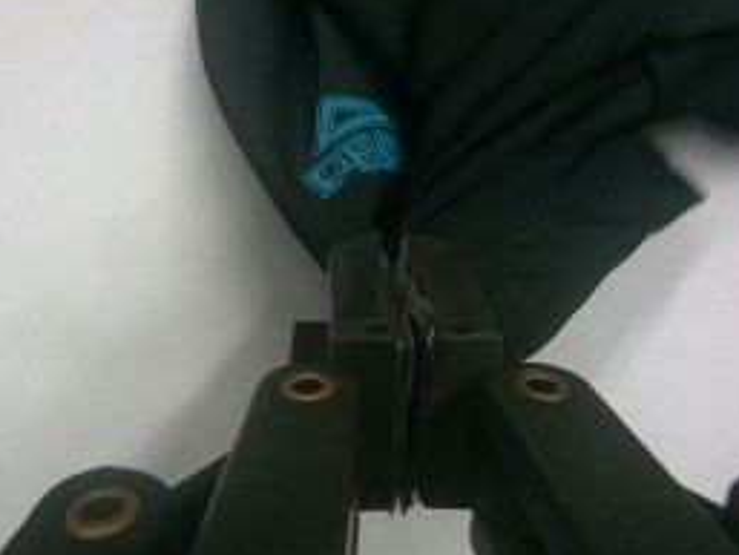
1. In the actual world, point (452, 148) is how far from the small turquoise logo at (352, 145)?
About 0.025 metres
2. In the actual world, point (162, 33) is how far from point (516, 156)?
About 0.114 metres
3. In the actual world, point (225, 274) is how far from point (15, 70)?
About 0.095 metres
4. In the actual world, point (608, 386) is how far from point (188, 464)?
About 0.095 metres
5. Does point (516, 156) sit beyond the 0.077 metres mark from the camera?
Yes
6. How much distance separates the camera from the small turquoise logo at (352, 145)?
About 0.138 metres
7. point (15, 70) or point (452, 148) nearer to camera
Point (452, 148)
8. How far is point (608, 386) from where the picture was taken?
About 0.146 metres
